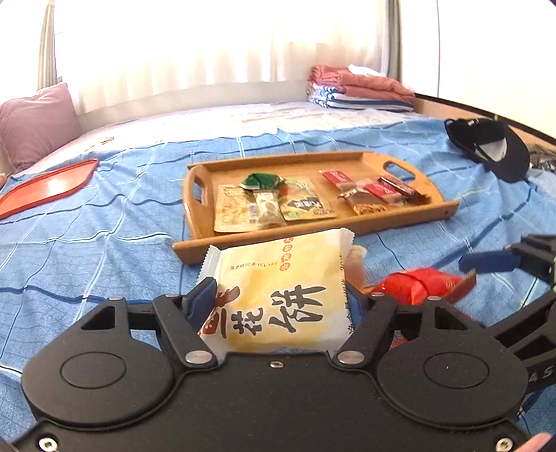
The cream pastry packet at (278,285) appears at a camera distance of 0.138 m.
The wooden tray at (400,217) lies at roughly 0.291 m from the camera.
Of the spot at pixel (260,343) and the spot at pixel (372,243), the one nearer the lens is the spot at pixel (260,343).
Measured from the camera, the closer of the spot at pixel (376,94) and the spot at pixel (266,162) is the spot at pixel (266,162).
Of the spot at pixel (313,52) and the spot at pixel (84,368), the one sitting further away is the spot at pixel (313,52).
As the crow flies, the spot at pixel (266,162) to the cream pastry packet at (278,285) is 0.361 m.
